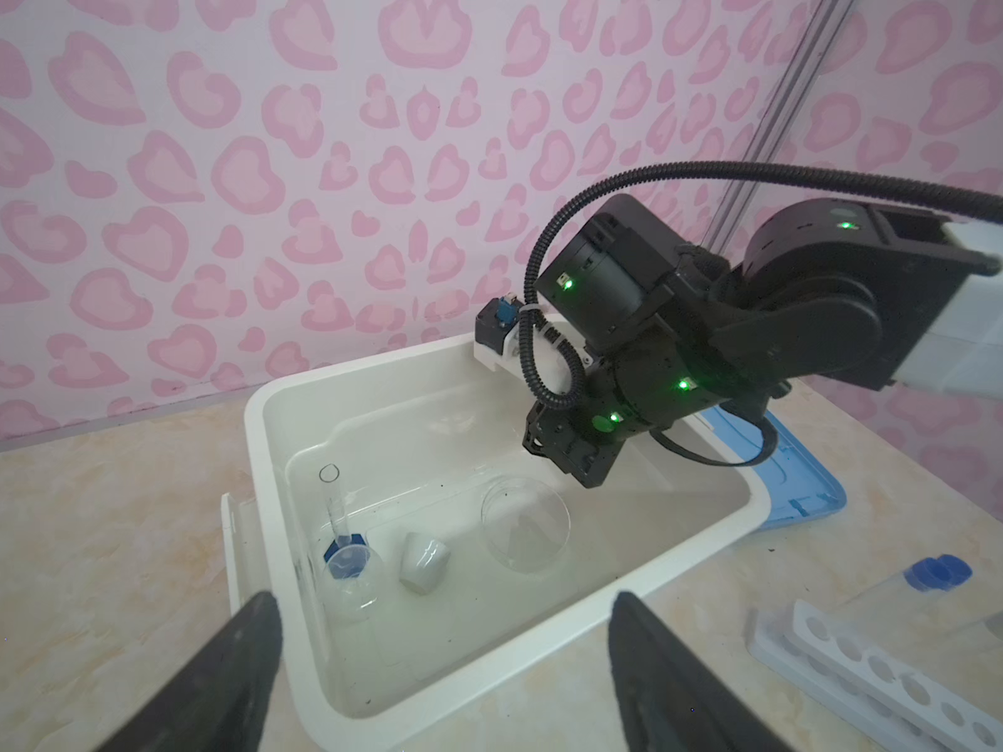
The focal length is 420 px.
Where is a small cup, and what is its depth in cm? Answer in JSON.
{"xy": [424, 552], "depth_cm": 40.8}
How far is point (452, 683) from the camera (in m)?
0.193
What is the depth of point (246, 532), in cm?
27.6
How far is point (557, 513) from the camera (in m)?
0.460
